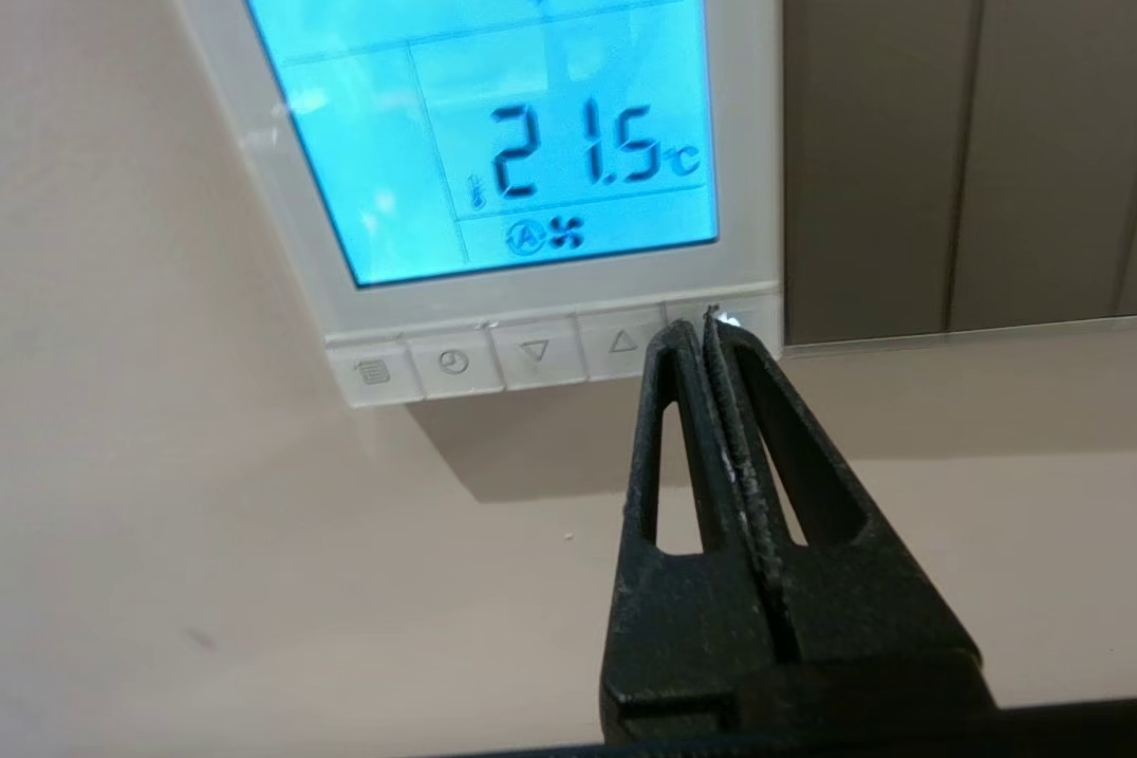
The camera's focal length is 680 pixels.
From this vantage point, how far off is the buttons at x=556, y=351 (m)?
It's about 0.131m away.

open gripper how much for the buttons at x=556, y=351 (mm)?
roughly 16mm

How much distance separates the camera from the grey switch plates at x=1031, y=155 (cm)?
Estimated at 11.1cm.

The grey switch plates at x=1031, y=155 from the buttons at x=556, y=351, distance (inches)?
Around 3.5in.

